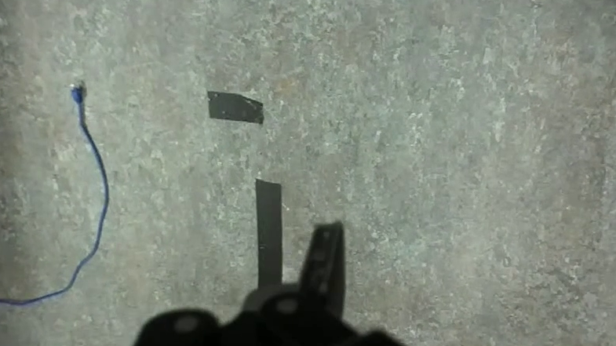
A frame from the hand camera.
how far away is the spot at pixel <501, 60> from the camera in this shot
34.2 inches
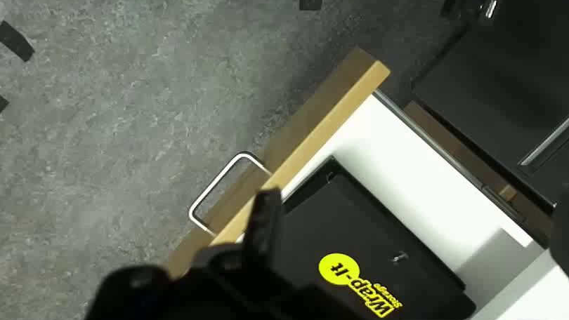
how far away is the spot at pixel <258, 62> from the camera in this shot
52.9 inches
